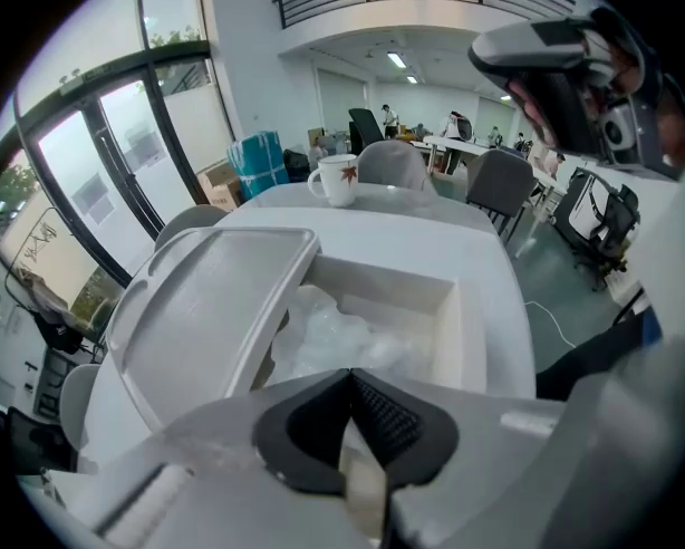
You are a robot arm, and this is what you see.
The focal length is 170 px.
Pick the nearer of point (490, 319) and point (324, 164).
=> point (490, 319)
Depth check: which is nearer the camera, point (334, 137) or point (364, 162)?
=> point (364, 162)
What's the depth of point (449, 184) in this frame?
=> 123.9 centimetres
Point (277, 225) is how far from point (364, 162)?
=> 56.5 centimetres
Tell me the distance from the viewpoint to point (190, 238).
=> 17.3 centimetres
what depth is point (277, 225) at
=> 30.6 centimetres
